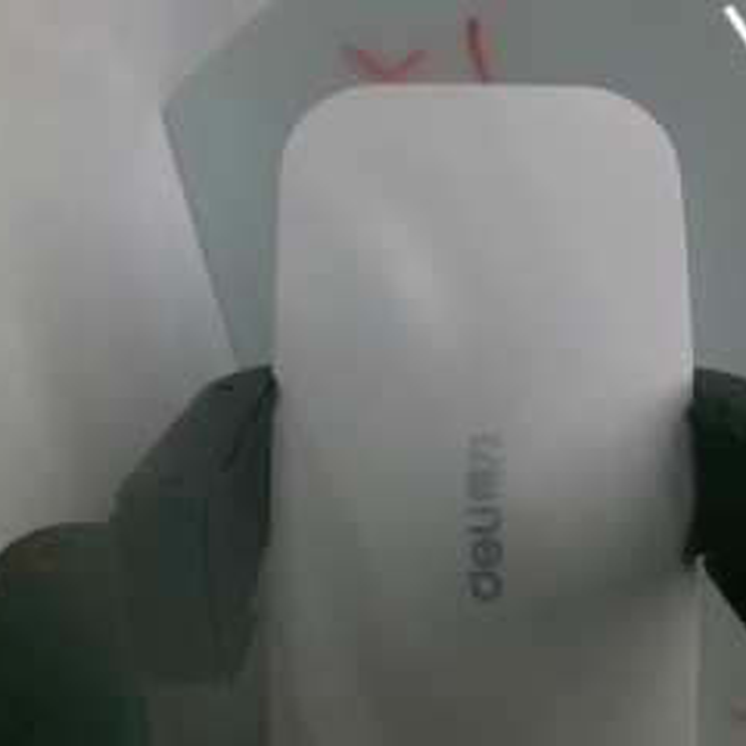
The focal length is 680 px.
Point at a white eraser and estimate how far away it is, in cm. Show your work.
Pixel: (486, 607)
Opposite edges: (278, 416), (682, 416)
Span in pixels = 682 - 278 = 404 px
True span ~ 5.0 cm
Distance = focal length * true span / span in pixels = 680 * 5.0 / 404 = 8.4 cm
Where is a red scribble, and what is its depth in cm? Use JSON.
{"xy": [362, 60], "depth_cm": 15.3}
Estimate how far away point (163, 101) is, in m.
0.19
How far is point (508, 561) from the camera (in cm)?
8.0
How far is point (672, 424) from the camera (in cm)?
8.3
